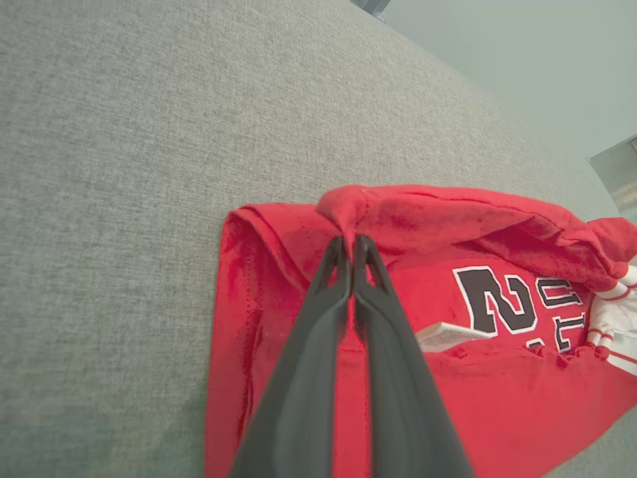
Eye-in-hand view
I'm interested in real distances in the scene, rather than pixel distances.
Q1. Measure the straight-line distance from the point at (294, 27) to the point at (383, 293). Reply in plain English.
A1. 21.2 cm

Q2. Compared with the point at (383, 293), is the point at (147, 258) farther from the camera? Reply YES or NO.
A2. YES

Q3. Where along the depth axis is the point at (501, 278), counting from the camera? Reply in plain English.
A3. I'd estimate 22.2 cm.

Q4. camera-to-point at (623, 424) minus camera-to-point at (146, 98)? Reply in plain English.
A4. The point at (623, 424) is 11.6 cm farther back.

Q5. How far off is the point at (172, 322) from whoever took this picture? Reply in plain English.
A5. 11.8 cm from the camera.

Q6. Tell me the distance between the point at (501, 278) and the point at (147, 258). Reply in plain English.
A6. About 21.8 cm.

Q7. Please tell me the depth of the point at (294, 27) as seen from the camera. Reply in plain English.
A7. Looks like 21.7 cm.

